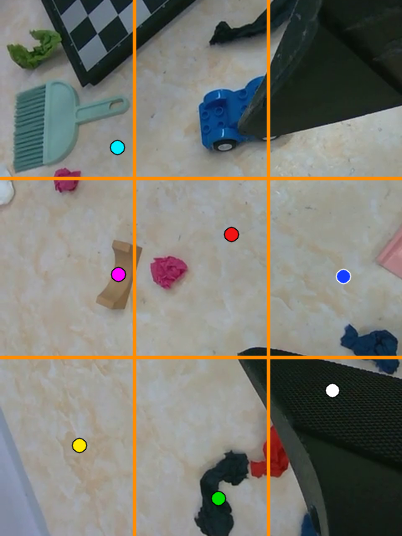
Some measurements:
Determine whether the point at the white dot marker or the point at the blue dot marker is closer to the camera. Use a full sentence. Weighing the point at the white dot marker against the point at the blue dot marker for camera distance, the nearer is the point at the white dot marker.
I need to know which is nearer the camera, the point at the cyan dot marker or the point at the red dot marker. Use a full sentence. Depth-wise, of the point at the cyan dot marker and the point at the red dot marker, the nearer is the point at the red dot marker.
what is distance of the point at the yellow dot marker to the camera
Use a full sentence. Seen from the camera, the point at the yellow dot marker lies at a depth of 17.5 in.
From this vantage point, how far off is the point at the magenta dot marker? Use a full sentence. In camera coordinates, the point at the magenta dot marker has a depth of 16.8 in.
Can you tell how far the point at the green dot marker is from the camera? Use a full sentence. Relative to the camera, the point at the green dot marker sits at a depth of 14.7 in.
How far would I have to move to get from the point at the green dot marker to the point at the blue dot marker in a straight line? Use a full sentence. A straight line from the point at the green dot marker to the point at the blue dot marker would be 9.9 in long.
